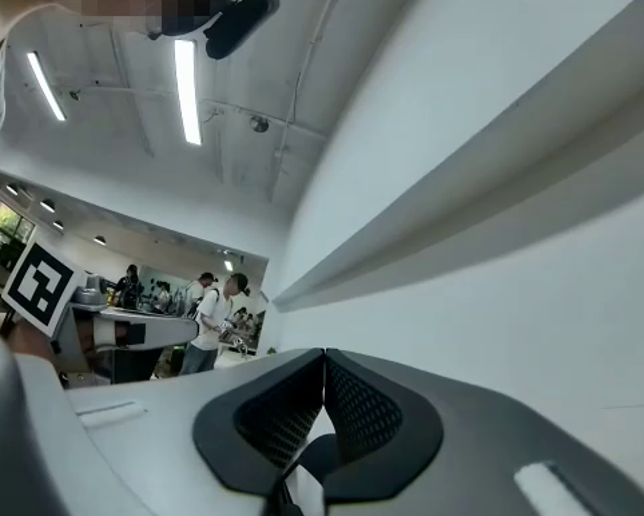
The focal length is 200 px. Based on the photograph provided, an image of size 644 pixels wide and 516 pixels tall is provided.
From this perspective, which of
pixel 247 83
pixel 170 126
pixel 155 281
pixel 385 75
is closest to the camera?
pixel 385 75

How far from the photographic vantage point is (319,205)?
134.5cm

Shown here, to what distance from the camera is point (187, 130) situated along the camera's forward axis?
67.44 inches

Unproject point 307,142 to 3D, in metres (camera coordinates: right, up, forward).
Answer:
(-0.163, 1.280, 2.035)

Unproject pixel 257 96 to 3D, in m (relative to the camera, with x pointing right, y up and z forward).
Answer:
(-0.704, 1.699, 1.734)

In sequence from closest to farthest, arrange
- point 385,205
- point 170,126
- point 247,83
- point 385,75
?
point 385,205 → point 385,75 → point 247,83 → point 170,126

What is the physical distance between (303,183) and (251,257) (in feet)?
4.415

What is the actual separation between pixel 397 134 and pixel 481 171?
1.006 feet

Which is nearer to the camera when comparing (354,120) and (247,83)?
(354,120)

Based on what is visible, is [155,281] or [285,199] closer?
[285,199]

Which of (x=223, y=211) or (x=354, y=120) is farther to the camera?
(x=223, y=211)

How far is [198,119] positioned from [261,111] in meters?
0.687

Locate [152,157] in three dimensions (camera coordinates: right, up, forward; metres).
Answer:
(-3.032, 1.765, 2.753)

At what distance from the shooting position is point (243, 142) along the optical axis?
2311mm

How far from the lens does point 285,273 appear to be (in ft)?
6.857

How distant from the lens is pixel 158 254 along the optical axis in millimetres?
5231

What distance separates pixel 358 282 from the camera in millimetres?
877

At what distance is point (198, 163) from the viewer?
9.782 ft

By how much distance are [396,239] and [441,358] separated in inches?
15.11

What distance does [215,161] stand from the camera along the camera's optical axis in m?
2.872

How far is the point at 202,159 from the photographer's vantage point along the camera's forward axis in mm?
2867

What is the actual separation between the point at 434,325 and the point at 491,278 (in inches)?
6.95

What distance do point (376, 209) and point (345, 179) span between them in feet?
1.495
